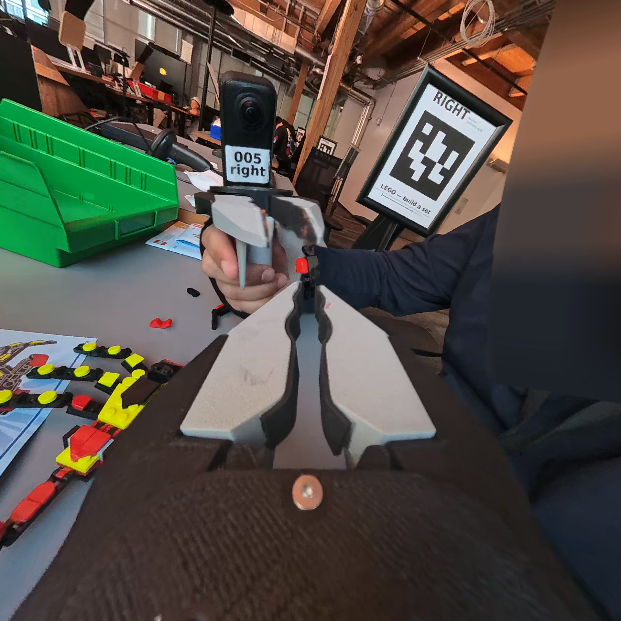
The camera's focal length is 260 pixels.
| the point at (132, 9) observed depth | 494 cm |
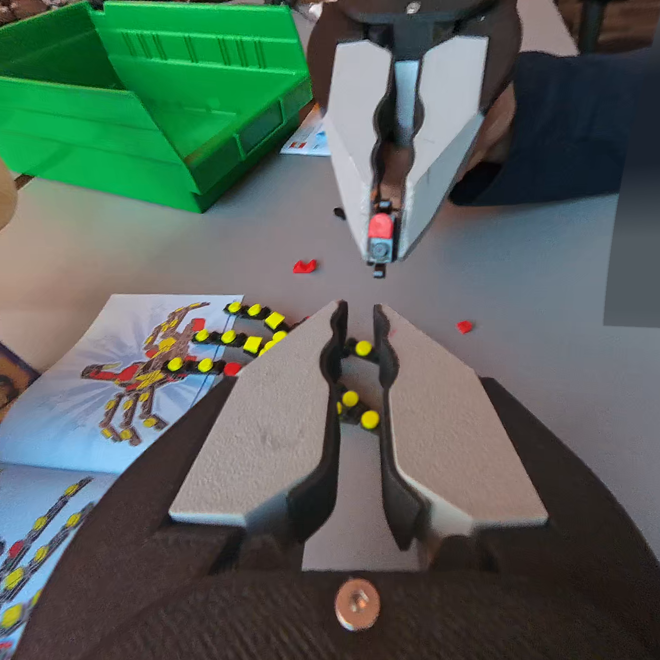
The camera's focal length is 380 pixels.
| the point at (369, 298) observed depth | 27 cm |
